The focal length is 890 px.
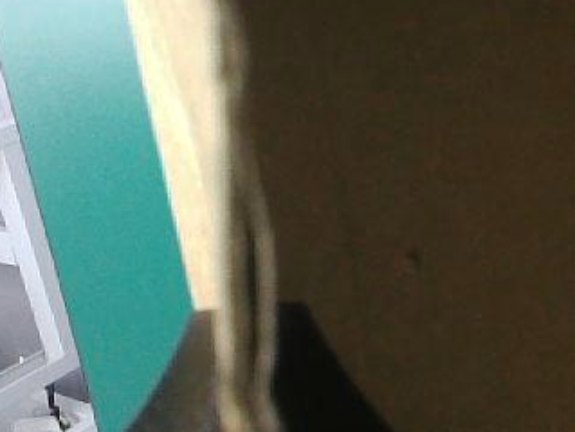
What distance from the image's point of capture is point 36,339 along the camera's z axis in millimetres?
2193

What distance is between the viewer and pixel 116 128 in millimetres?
449

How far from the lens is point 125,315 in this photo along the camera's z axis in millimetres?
516

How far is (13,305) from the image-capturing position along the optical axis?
2225 millimetres

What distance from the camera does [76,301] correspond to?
54.9 centimetres

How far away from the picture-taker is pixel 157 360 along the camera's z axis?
512mm

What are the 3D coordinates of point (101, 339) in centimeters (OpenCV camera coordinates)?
(-11.3, 7.5, 54.7)

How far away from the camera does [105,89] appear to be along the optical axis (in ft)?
1.445

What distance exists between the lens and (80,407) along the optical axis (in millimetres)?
1953

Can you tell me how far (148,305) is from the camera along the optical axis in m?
0.494
